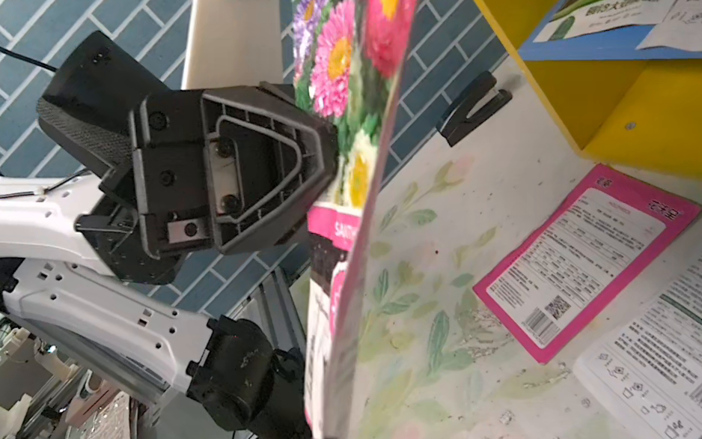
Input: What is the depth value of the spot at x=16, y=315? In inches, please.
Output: Approx. 19.2 inches
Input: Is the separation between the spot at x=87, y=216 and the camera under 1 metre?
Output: Yep
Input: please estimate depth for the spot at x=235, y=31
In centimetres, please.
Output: Approx. 20.8 centimetres
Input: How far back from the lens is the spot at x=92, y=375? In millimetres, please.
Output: Approx. 967 millimetres
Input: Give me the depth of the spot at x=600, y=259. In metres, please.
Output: Approx. 0.465 metres
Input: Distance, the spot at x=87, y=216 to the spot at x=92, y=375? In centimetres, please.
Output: Approx. 67.3 centimetres
